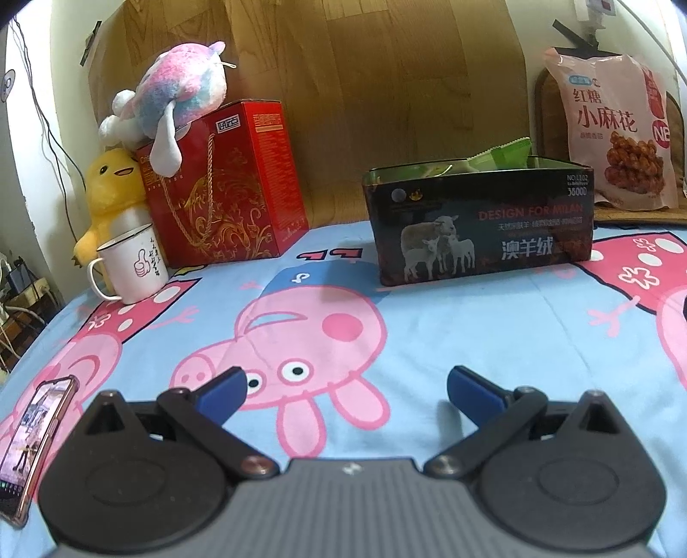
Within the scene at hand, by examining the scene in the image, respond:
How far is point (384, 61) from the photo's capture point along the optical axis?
0.364 metres

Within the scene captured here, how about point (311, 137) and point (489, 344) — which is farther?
point (311, 137)

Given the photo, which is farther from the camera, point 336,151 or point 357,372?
point 336,151

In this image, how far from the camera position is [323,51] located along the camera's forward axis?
36.6 cm

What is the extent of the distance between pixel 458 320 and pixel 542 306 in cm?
6.6

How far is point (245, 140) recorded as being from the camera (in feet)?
1.084

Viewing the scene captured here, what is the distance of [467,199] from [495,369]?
0.133 m

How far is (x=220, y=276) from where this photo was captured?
373mm

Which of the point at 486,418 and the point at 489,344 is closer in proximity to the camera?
the point at 486,418

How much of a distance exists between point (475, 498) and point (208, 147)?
0.421 meters

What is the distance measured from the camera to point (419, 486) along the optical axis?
0.054 m

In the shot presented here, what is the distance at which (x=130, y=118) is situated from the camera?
12.81 inches

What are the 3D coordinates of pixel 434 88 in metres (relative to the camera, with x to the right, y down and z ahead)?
(0.118, -0.296, 0.377)

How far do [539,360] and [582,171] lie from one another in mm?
175

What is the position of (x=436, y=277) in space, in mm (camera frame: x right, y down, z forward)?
(71, -15, 262)

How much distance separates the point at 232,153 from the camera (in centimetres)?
34.2

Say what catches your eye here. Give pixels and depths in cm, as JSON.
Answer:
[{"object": "cartoon-pig bedsheet", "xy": [430, 344], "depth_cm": 19.7}]

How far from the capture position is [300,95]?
0.410 m
